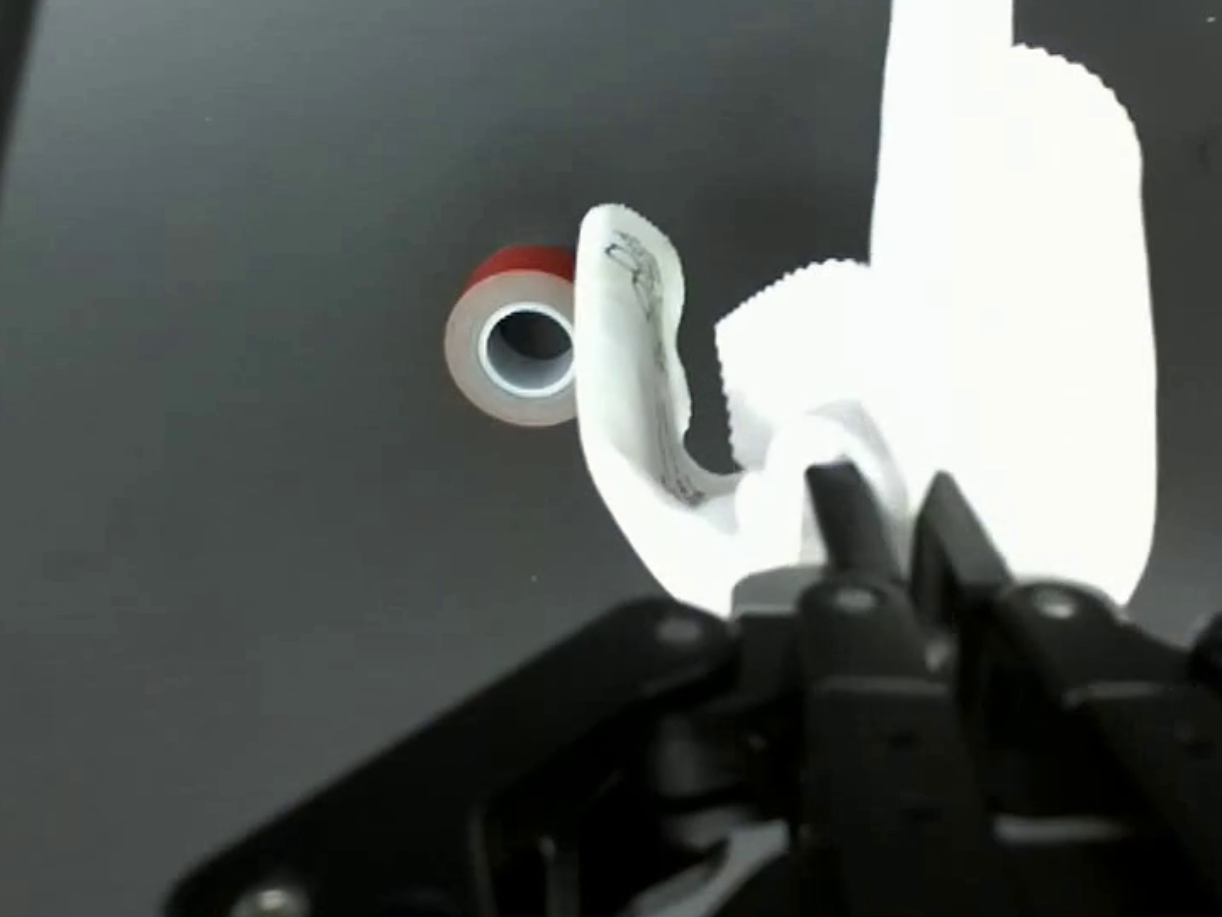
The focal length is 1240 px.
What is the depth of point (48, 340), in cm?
41.4
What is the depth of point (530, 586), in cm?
45.1
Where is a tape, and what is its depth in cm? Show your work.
Position in the image: (506, 331)
Edge pixels: (510, 247), (510, 423)
Apparent span = 423 - 247 = 176 px
Real span ≈ 5.5 cm
Depth = focal length * real span / apparent span = 1240 * 5.5 / 176 = 38.8 cm
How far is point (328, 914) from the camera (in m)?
0.084
